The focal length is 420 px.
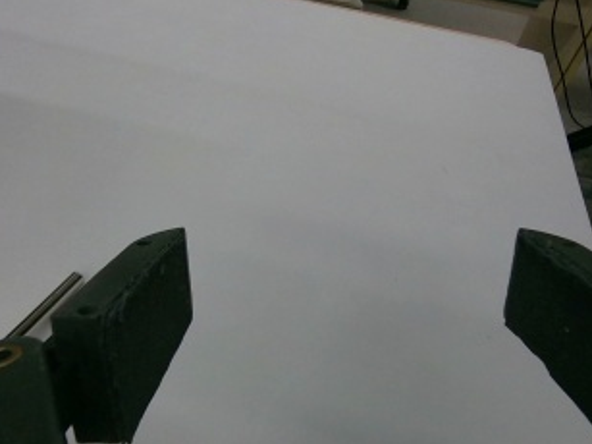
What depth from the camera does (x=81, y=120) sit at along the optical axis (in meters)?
0.252

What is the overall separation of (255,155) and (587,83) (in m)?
1.737

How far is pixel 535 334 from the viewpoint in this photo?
0.083 metres

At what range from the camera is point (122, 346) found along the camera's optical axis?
68mm

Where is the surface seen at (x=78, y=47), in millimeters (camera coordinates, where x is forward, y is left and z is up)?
(308, 157, 126)

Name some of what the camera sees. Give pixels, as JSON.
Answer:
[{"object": "thin metal rod", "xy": [45, 304]}]

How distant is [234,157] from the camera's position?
0.241m

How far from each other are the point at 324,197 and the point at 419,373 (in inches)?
3.97

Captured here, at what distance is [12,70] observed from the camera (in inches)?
11.04

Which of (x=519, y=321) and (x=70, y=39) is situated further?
(x=70, y=39)

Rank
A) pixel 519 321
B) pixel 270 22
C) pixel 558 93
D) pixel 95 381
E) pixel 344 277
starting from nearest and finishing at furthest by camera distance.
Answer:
1. pixel 95 381
2. pixel 519 321
3. pixel 344 277
4. pixel 270 22
5. pixel 558 93

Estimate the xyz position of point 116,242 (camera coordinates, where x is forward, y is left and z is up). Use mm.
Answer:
(195, 82, -9)

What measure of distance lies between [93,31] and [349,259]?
0.275 m

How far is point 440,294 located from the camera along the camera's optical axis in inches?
7.44

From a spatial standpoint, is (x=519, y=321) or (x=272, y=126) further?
(x=272, y=126)

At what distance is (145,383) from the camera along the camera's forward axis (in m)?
0.074

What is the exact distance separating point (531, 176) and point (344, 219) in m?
0.129

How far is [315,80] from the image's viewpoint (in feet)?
1.002
